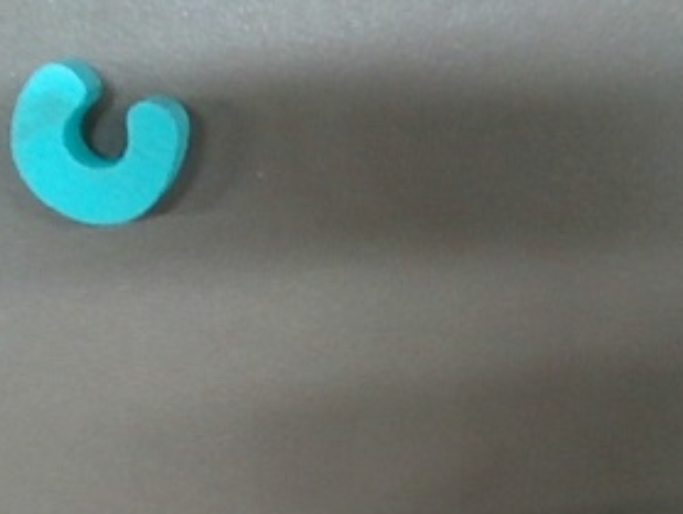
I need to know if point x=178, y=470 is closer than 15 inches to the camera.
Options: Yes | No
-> Yes
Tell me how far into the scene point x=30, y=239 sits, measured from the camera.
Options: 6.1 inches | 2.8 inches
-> 6.1 inches
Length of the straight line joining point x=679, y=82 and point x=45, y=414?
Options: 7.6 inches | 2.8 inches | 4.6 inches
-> 4.6 inches
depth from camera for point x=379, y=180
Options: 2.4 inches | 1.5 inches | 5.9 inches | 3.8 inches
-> 5.9 inches
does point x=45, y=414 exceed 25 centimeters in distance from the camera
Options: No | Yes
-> No
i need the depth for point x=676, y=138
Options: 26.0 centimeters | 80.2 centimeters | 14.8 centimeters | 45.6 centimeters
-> 14.8 centimeters
